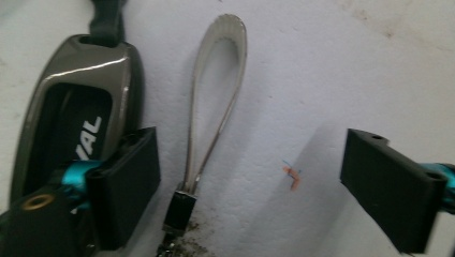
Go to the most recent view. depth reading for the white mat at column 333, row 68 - 12cm
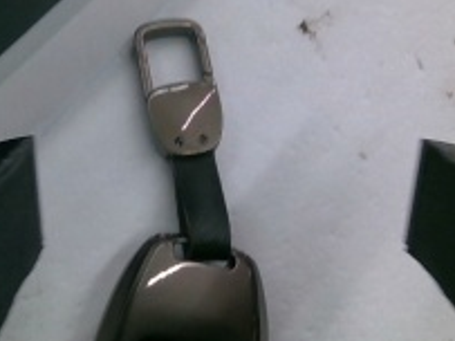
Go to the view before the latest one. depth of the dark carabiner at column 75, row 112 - 9cm
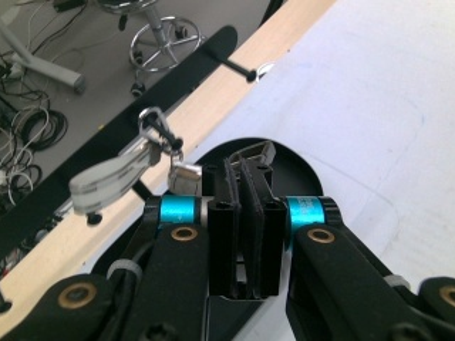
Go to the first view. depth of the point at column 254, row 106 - 11cm
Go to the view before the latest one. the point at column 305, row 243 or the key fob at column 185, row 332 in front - the key fob at column 185, row 332
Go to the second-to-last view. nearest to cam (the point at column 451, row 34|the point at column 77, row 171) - the point at column 77, row 171
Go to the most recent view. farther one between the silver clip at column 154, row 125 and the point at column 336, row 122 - the point at column 336, row 122
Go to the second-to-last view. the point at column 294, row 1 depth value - 16cm
